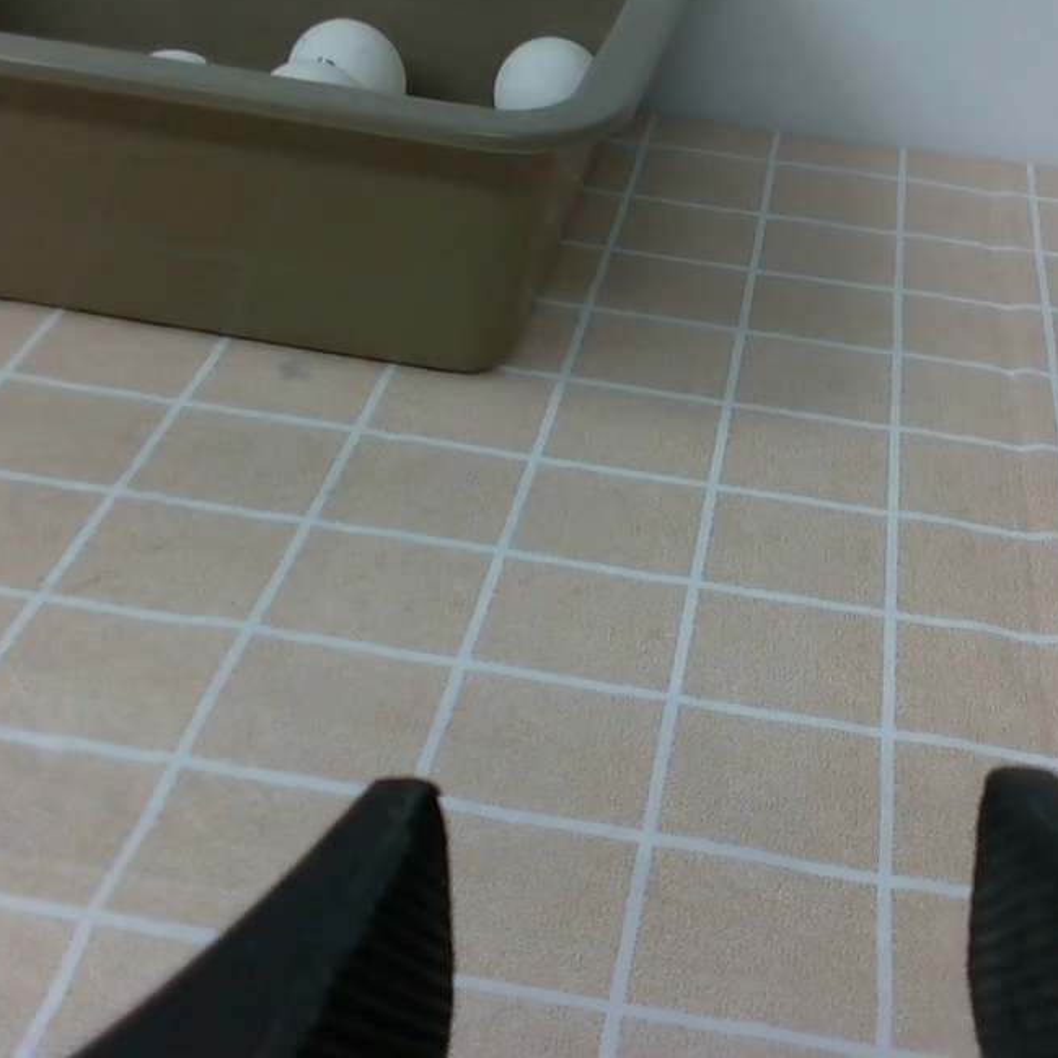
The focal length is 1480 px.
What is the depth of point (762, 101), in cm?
56.5
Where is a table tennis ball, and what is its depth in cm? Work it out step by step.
Location: (343, 41)
Endpoints: (304, 34), (405, 69)
Size in the image = sqrt((405 - 304)^2 + (69 - 34)^2) = 107 px
Real size ≈ 3.6 cm
Distance from the camera = focal length * real size / size in the image = 1480 * 3.6 / 107 = 49.8 cm
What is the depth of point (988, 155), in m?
0.568
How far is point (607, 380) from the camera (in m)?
0.421
